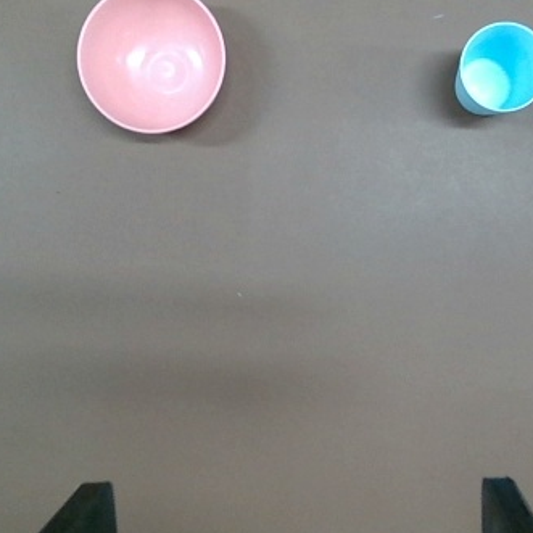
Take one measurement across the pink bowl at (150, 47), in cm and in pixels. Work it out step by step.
Physical size ≈ 13.1 cm
Edge pixels: (78, 57), (224, 57)
Size in the image = 224 - 78 = 146 px
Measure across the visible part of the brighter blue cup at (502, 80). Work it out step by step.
Physical size ≈ 8.2 cm
Edge pixels: (502, 23), (502, 111)
Size in the image = 111 - 23 = 88 px
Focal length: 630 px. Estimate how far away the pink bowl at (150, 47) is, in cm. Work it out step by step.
Depth = focal length · physical size / size in the image = 630 · 13.1 / 146 = 56.5 cm
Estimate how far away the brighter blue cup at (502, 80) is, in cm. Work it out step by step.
Depth = focal length · physical size / size in the image = 630 · 8.2 / 88 = 58.7 cm
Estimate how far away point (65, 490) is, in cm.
64.0
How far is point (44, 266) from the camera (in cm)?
62.1
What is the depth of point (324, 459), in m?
0.637
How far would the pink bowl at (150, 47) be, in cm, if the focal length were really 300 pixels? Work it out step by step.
Depth = focal length · physical size / size in the image = 300 · 13.1 / 146 = 26.9 cm
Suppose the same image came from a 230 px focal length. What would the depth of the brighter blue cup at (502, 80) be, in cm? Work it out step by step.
Depth = focal length · physical size / size in the image = 230 · 8.2 / 88 = 21.4 cm
